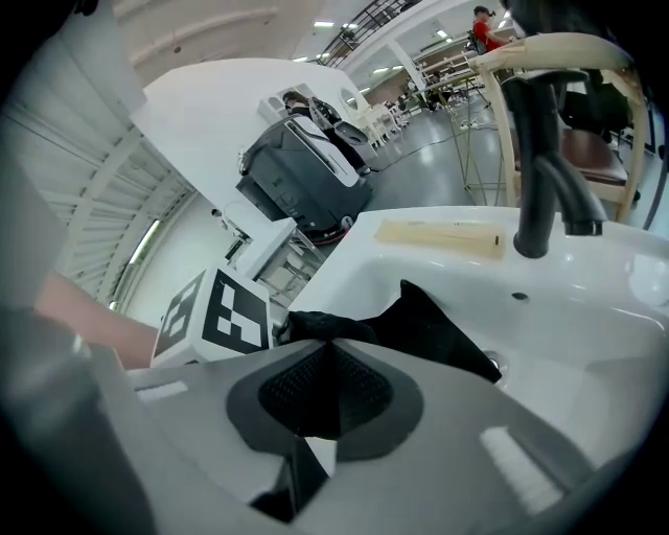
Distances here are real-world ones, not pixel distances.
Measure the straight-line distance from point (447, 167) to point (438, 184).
That's roughly 0.9 feet.
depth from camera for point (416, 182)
Estimated at 4.0 feet.
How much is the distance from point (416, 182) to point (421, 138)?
I'd say 4.6 feet.
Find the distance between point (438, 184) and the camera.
Depth: 3.3 feet.
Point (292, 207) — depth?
It's roughly 4.4 feet from the lens.
